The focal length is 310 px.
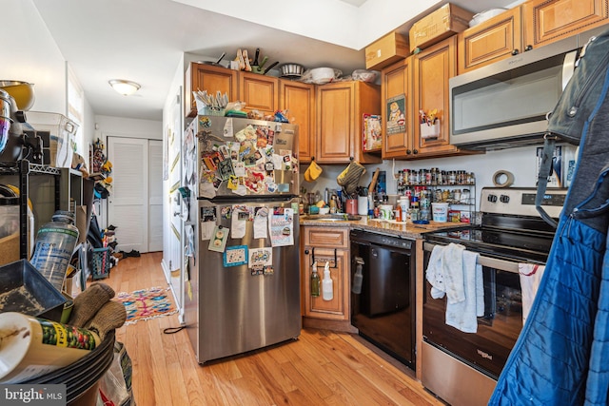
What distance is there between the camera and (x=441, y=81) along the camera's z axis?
2166 mm

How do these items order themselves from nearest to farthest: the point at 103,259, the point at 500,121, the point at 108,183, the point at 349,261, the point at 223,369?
the point at 500,121, the point at 223,369, the point at 349,261, the point at 103,259, the point at 108,183

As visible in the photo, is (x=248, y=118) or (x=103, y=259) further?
(x=103, y=259)

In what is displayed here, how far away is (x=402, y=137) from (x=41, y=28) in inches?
111

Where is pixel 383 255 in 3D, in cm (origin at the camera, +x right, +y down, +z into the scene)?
(55, 37, 216)

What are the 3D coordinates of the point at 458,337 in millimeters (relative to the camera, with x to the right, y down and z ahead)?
(815, 712, 1638)

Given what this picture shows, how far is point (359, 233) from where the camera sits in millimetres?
2355

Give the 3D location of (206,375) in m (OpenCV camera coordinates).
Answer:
(-0.64, 1.11, 1.99)

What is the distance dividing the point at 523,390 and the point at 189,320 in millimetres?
2334

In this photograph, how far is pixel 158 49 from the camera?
2.72 metres

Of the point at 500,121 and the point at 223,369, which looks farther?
the point at 223,369

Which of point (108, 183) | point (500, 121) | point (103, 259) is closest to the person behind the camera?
point (500, 121)

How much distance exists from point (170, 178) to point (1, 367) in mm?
3785

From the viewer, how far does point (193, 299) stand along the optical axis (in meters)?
2.24

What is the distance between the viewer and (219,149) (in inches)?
82.4

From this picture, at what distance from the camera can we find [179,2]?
79.5 inches

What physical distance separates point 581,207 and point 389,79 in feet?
7.62

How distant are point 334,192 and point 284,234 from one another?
1.11 meters

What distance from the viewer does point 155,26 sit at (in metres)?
2.33

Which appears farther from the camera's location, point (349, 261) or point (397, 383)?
point (349, 261)

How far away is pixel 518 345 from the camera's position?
0.60 m

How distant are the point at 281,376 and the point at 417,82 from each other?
229 cm

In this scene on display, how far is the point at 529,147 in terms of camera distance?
6.40ft
